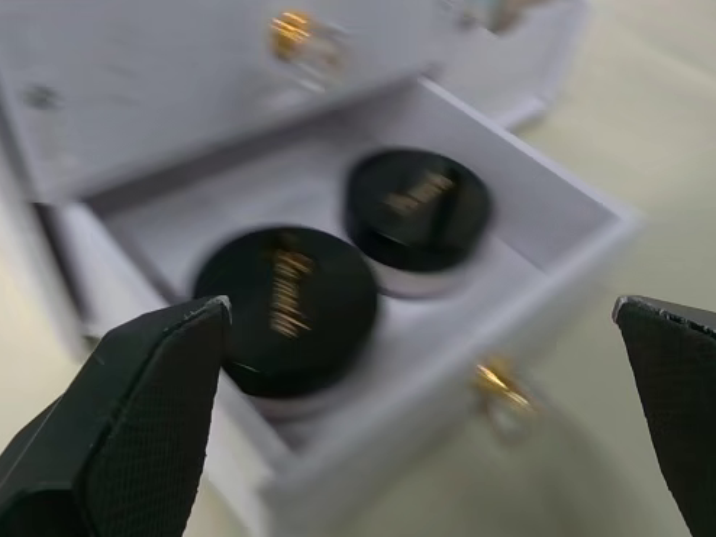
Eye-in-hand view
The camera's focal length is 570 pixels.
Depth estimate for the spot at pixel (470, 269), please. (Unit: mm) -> 210mm.
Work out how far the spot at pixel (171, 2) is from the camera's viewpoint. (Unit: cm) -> 12.9cm.
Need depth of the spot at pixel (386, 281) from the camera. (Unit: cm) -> 18.8cm.
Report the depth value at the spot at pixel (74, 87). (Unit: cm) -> 12.4cm.
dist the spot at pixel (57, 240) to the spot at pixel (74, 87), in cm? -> 4.9cm.
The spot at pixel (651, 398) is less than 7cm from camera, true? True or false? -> False.
